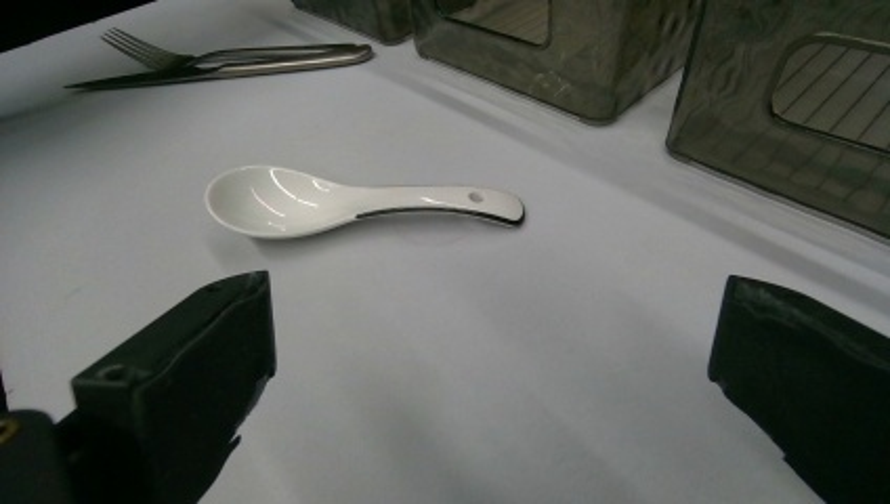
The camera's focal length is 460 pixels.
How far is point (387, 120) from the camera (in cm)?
25.3
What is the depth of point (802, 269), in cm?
15.1
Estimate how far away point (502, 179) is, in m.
0.206
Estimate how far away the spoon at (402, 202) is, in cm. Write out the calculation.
Actual size ≈ 13.2 cm
Opposite edges: (206, 202), (521, 202)
Apparent size = 521 - 206 = 315 px
Depth = focal length * actual size / apparent size = 460 * 13.2 / 315 = 19.3 cm
